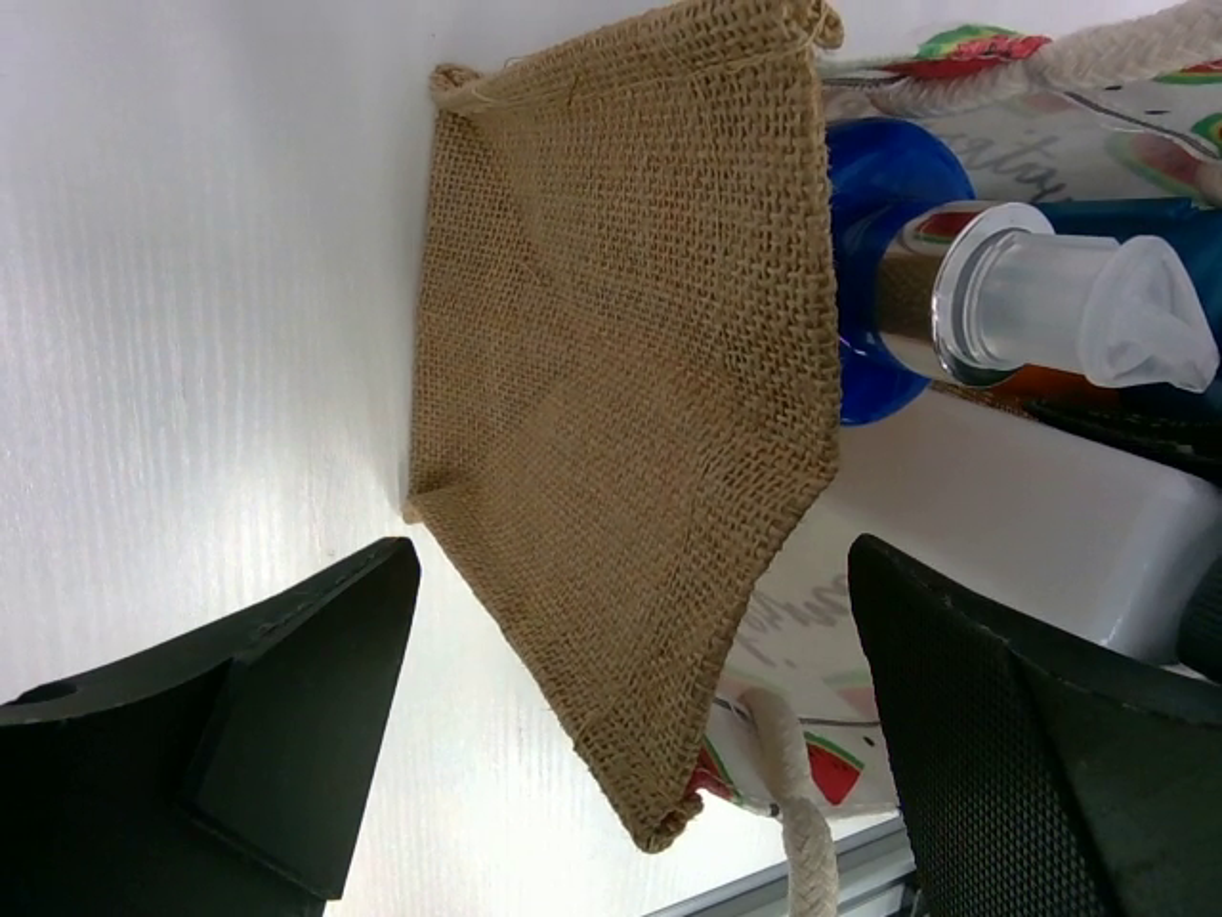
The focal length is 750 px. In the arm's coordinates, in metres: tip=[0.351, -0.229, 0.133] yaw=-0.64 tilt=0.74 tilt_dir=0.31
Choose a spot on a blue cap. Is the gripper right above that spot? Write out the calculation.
Blue cap: pixel (860, 386)
Spot straight below the gripper: (625, 555)
Offset right in the picture: about 0.035 m
Offset up in the picture: about 0.035 m
Picture right, in the arm's axes = (cos(yaw), sin(yaw)) = (cos(-0.64), sin(-0.64)) = (0.802, -0.597)
Picture up, in the arm's axes = (-sin(yaw), cos(yaw)) = (0.597, 0.802)
Move = offset right * picture right + offset up * picture up = 0.035 * (0.802, -0.597) + 0.035 * (0.597, 0.802) = (0.049, 0.007) m
New position = tip + move = (0.351, -0.229) + (0.049, 0.007) = (0.400, -0.222) m
Length of the move = sqrt(0.049^2 + 0.007^2) = 0.049 m
Lined up (within 0.02 m)? 0.049 >= 0.02, so no
